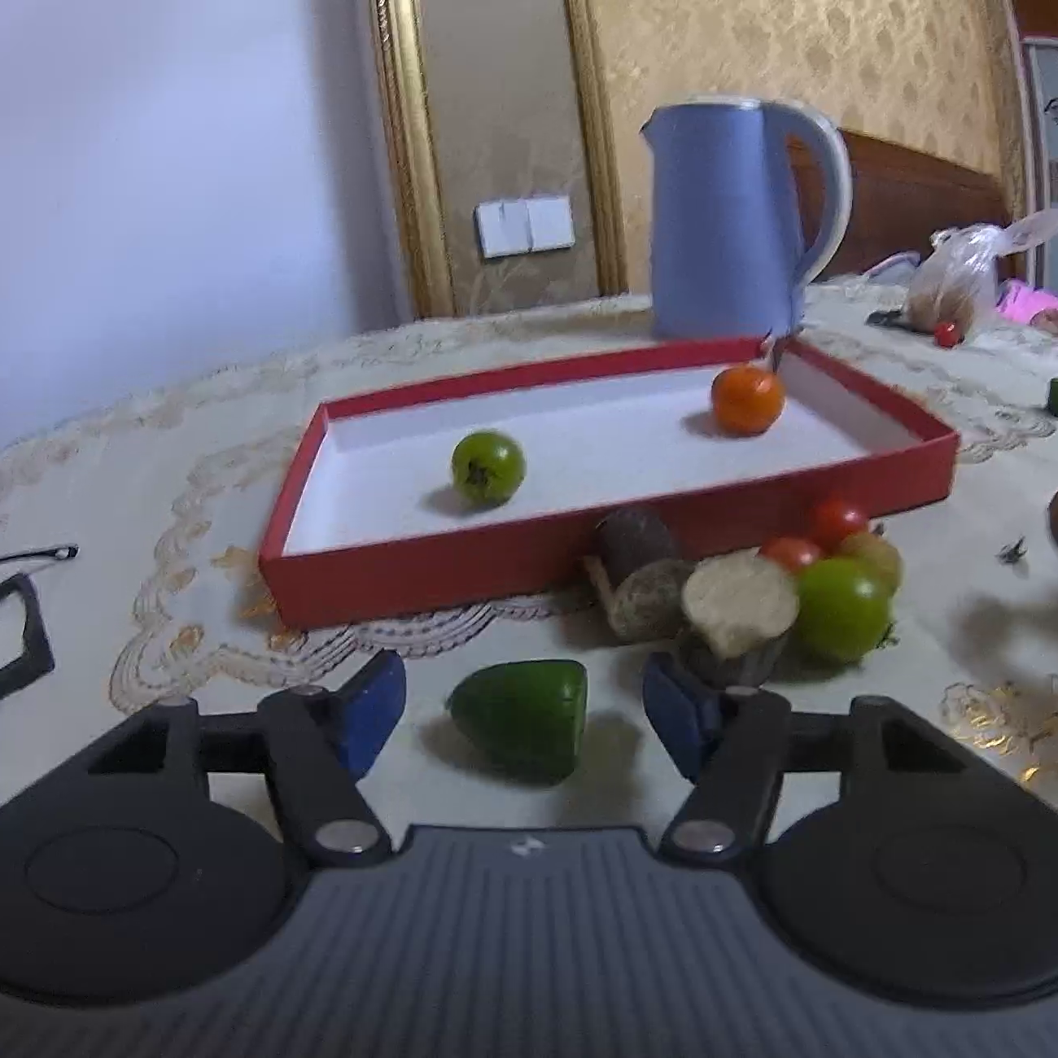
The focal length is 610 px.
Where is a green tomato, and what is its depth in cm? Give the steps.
Position in the image: (487, 456)
Edge pixels: (488, 430), (488, 504)
Apparent size = 504 - 430 = 74 px
Physical size ≈ 3.4 cm
Distance = focal length * physical size / apparent size = 610 * 3.4 / 74 = 28.0 cm
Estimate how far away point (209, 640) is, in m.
0.214
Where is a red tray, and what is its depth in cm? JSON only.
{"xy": [360, 556], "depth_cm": 20.5}
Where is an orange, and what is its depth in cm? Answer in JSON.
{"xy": [749, 395], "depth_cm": 31.8}
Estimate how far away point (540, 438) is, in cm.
34.8
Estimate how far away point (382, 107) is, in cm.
76.3
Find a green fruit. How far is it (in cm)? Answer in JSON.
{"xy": [523, 710], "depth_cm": 14.0}
